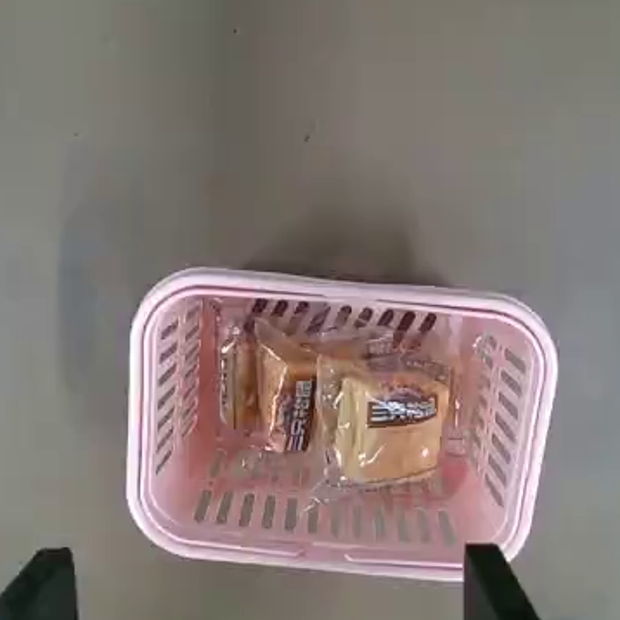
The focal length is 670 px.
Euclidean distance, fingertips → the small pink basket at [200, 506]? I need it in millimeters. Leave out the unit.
369
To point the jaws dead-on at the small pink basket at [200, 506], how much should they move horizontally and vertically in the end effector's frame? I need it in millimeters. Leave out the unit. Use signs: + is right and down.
[-77, 130]
